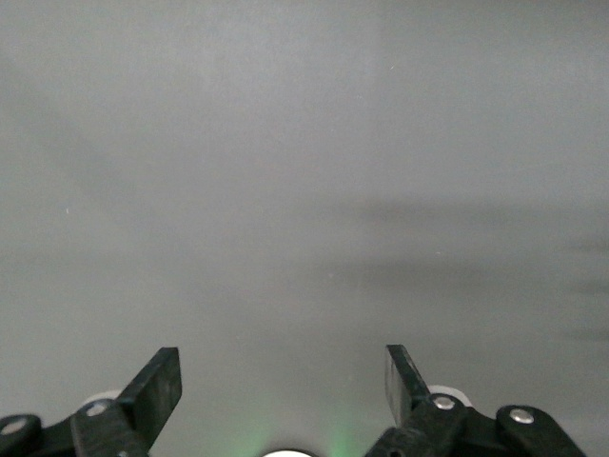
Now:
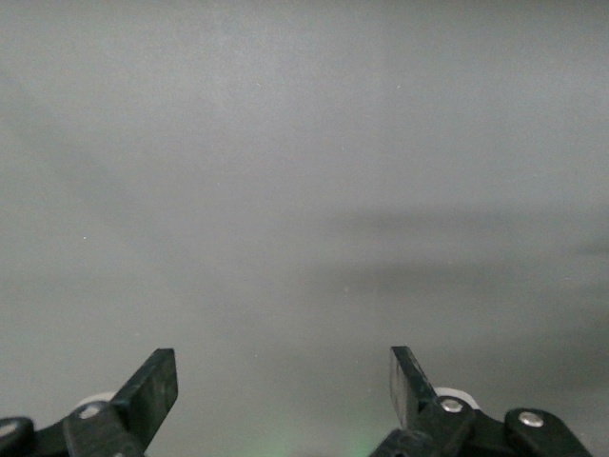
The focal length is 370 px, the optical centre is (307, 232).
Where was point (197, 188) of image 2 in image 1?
[182, 166]
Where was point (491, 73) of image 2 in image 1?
[490, 56]
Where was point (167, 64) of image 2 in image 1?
[153, 34]
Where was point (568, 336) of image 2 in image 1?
[557, 334]
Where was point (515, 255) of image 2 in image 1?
[506, 248]
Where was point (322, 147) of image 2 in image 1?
[310, 127]
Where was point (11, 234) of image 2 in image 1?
out of view
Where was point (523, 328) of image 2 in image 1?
[511, 324]
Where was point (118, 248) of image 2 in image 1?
[100, 224]
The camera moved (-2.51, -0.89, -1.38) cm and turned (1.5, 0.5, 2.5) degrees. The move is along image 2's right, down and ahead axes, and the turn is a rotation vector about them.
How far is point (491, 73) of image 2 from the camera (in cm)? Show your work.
In image 1: (490, 56)
Lens distortion: small
Without the rotation = (490, 56) rotated by (-1.5, -0.5, -2.5) degrees = (476, 61)
Disparity in x = 476 − 491 = -15 px
Pixels from centre = 476 − 307 = 169 px
Depth = (focal length × move right − pixels from centre × move ahead) / disparity = (370 × (-2.51) − 169 × (-1.38)) / (-15) = (-928.7 − (-233.22)) / (-15) = -695.48 / (-15) = 46.4 cm
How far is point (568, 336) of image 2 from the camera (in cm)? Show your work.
In image 1: (557, 334)
Lens distortion: small
Without the rotation = (557, 334) rotated by (-1.5, -0.5, -2.5) degrees = (559, 333)
Disparity in x = 559 − 568 = -9 px, too small to triangulate
Estimated depth ≈ 56.0 cm
